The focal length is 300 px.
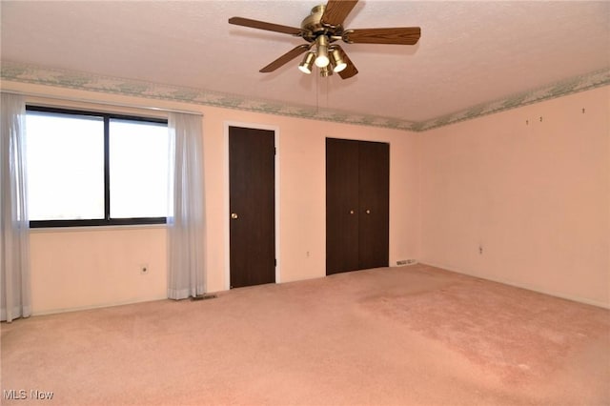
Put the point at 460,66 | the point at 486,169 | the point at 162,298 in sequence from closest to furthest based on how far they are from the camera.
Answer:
the point at 460,66, the point at 162,298, the point at 486,169

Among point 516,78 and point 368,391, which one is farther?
point 516,78

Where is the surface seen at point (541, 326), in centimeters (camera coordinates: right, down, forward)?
(223, 116, 286)

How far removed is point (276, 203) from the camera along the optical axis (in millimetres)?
4414

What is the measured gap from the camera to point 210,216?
13.1ft

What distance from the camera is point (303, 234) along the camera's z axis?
15.1 ft

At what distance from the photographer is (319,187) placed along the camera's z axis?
473 centimetres

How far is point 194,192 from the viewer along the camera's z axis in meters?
3.78

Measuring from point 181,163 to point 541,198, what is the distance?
456cm

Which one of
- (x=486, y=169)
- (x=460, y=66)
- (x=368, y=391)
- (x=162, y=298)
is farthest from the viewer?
(x=486, y=169)

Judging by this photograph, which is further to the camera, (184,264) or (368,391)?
(184,264)

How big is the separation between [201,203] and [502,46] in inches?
140

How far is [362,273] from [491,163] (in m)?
2.53

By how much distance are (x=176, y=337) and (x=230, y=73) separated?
271cm

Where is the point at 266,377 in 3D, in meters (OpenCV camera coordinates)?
(-0.26, 1.20, 2.07)

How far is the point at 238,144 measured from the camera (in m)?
4.16

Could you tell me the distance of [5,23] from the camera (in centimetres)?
234

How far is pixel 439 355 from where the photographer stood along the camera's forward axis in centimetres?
234

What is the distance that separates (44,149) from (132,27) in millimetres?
1866

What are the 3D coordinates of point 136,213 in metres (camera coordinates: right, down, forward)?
(-2.04, 0.13, 3.67)

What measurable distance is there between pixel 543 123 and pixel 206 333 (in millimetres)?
4606

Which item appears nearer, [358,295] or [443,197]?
[358,295]

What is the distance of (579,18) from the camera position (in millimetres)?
2305
